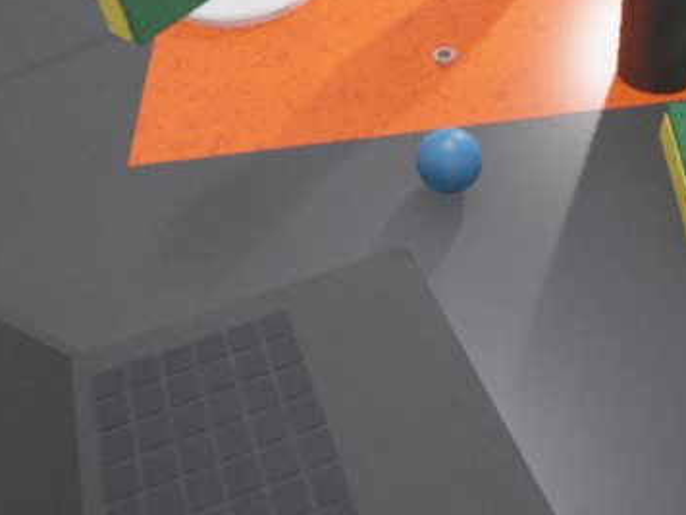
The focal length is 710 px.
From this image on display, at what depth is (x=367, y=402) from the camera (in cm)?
36.8

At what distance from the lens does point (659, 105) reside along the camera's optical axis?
50.3 centimetres

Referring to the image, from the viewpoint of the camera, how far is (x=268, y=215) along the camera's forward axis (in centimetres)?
47.2

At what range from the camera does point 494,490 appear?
33.5 centimetres

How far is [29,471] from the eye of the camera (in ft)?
1.045

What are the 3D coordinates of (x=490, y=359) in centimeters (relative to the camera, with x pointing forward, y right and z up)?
(39.0, 7.9, -5.4)

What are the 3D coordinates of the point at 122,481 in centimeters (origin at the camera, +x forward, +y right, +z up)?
(35.3, -10.8, -10.8)

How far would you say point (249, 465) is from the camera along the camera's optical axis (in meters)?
0.352

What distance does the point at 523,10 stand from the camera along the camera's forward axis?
0.593m

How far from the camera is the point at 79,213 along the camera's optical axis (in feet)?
1.611

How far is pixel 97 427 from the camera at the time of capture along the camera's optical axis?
14.71 inches
